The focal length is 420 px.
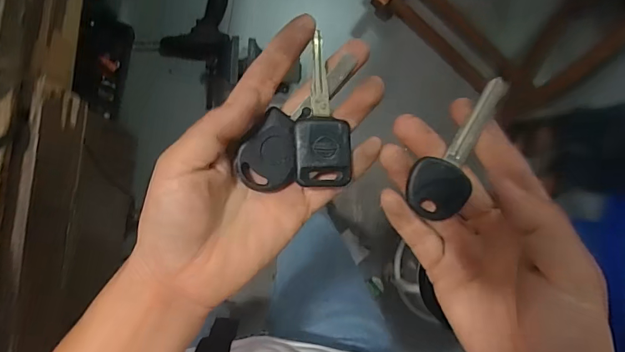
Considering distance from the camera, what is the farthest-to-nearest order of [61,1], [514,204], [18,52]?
[61,1] > [18,52] > [514,204]

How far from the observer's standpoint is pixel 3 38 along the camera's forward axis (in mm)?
398

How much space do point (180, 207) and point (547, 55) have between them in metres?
1.389

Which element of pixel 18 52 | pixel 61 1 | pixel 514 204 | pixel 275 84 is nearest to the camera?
pixel 514 204

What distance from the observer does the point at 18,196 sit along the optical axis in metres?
0.420

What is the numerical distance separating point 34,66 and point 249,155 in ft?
1.222

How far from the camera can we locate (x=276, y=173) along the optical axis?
21.3 centimetres

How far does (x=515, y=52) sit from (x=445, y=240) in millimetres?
1219

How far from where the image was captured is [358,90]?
210 mm

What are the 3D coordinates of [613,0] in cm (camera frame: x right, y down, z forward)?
(68.9, -40.3, 100.5)

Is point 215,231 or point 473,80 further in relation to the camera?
point 473,80

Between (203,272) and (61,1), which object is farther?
(61,1)

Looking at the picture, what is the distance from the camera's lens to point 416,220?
0.705 ft

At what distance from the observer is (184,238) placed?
0.638ft

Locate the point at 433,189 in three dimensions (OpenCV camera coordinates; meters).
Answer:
(0.060, 0.007, 0.213)

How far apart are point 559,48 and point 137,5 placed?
1205 millimetres

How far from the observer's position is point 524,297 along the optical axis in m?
0.193

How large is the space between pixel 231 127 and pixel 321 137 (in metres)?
0.044

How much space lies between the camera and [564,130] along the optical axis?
1.196 meters

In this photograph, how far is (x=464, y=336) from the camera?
0.212m

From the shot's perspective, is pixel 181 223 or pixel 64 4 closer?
pixel 181 223

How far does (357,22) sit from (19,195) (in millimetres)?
1054

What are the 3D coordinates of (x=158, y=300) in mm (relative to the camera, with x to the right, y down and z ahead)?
(-75, 61, 201)
